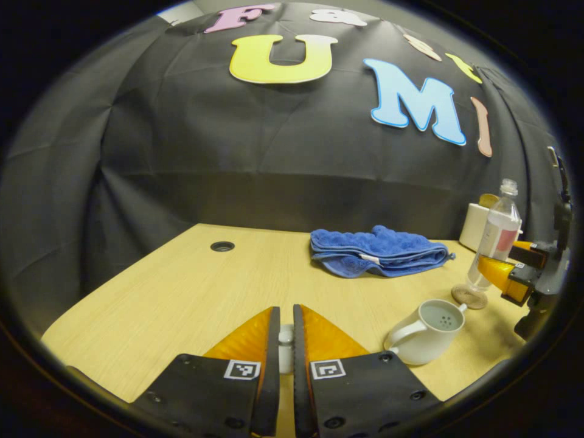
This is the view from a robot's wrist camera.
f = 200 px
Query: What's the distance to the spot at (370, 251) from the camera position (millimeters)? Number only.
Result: 370
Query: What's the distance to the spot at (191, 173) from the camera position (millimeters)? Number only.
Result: 502
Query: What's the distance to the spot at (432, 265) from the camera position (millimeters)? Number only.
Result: 371
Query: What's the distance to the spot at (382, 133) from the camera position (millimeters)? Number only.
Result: 467
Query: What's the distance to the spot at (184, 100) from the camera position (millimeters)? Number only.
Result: 416
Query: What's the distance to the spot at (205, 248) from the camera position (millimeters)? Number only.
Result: 408
